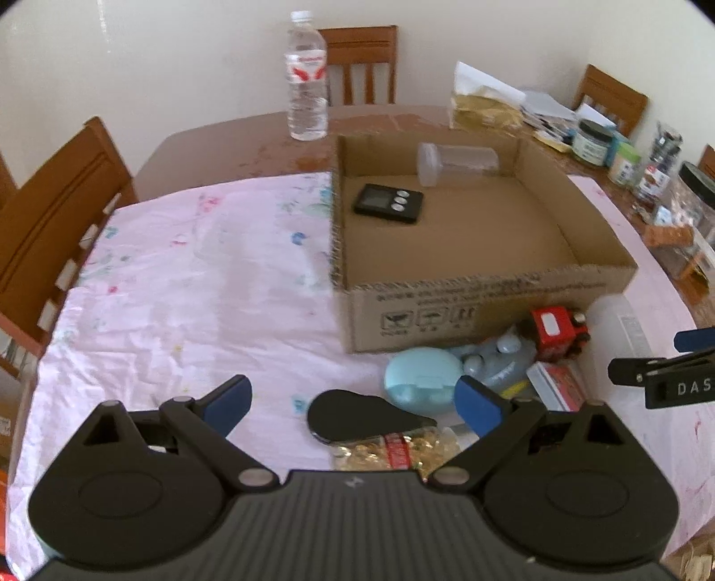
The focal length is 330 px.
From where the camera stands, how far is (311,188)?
395mm

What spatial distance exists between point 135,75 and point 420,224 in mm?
1351

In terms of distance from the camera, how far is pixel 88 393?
0.220 m

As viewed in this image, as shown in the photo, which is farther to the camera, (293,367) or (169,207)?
(169,207)

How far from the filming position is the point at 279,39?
91.4 centimetres

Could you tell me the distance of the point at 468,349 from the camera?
0.819 ft

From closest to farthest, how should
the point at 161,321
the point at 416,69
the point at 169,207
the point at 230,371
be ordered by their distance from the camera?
the point at 230,371, the point at 161,321, the point at 169,207, the point at 416,69

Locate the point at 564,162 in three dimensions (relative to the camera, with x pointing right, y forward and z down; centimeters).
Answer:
(37.6, 47.1, -24.6)

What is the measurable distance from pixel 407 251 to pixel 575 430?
24.7 centimetres

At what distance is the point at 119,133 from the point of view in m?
1.044

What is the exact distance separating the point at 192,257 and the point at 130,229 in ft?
0.459

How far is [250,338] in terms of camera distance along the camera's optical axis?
10.24 inches

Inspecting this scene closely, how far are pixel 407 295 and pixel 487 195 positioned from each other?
24.5 centimetres

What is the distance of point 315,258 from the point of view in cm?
31.8

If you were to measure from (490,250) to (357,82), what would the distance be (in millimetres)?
1073

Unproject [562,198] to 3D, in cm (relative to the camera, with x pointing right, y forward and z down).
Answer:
(22.9, 30.1, -11.1)

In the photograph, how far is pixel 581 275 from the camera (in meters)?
0.199

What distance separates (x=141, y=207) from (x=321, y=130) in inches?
12.07

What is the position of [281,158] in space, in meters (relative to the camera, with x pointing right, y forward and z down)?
(-0.109, 0.460, -0.213)

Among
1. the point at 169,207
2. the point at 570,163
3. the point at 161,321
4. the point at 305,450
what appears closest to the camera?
the point at 305,450

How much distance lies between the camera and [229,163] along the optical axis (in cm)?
46.3

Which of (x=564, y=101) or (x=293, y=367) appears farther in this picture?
(x=564, y=101)

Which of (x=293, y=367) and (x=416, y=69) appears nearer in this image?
(x=293, y=367)
